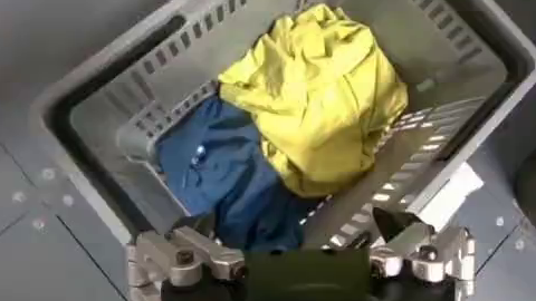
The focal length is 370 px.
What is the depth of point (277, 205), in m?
0.456
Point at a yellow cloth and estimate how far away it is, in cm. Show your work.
Pixel: (318, 87)
Edge pixels: (271, 31), (370, 165)
Apparent size = √((370 - 271)² + (165 - 31)²) = 167 px
Real size ≈ 22.2 cm
Depth = focal length · real size / apparent size = 370 · 22.2 / 167 = 49.2 cm
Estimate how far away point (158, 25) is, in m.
0.338
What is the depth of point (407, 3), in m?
0.458
